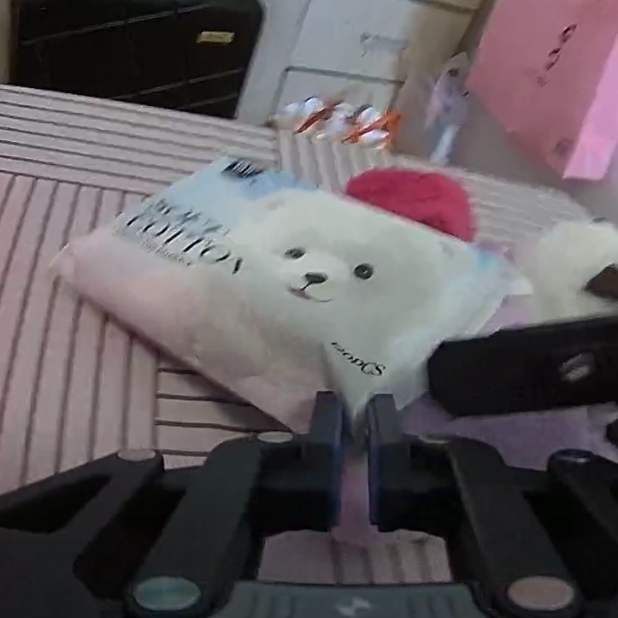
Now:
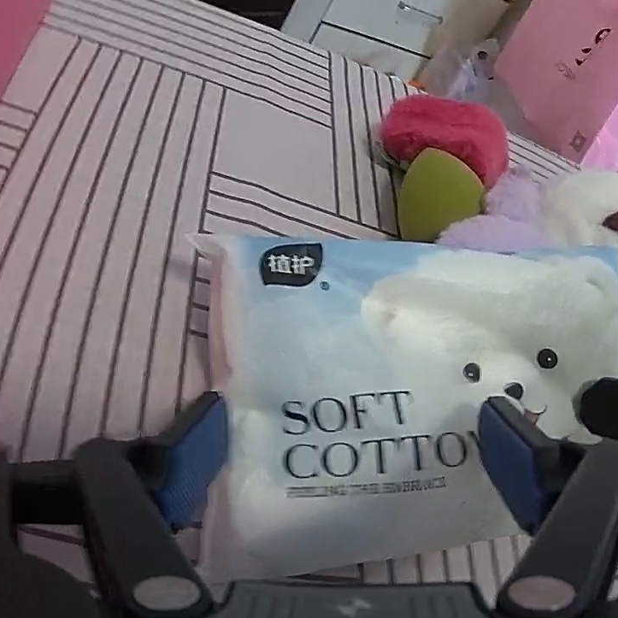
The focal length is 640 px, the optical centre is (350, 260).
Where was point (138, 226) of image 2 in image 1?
[92, 375]
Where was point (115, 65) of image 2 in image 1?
[52, 198]
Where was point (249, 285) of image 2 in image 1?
moved
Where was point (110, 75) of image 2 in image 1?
[48, 211]
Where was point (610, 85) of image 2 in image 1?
[585, 84]
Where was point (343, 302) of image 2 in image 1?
moved
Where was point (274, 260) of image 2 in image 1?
moved
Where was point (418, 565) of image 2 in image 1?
out of view
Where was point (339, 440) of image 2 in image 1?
hidden
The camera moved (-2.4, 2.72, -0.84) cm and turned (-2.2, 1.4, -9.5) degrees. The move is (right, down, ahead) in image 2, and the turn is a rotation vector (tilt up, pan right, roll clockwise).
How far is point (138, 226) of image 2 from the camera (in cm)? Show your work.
In image 1: (92, 375)
Lens distortion: too large to triangulate
Estimated depth ≈ 20.6 cm
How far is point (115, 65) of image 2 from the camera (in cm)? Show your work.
In image 1: (52, 198)
Lens distortion: too large to triangulate
Estimated depth ≈ 25.2 cm
